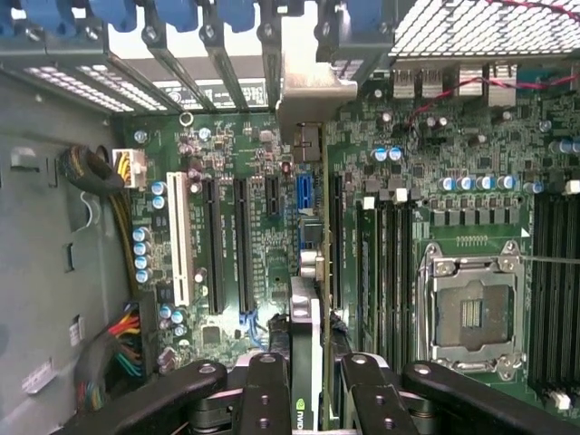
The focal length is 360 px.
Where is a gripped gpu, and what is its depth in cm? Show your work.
Position in the image: (306, 349)
Opposite edges: (292, 353), (322, 353)
Apparent size = 322 - 292 = 30 px
Physical size ~ 1.1 cm
Depth = focal length * physical size / apparent size = 360 * 1.1 / 30 = 13.2 cm
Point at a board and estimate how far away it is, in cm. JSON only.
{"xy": [244, 163], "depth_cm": 23.6}
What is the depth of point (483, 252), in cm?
24.6
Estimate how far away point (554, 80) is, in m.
0.23
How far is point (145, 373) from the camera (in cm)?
22.1
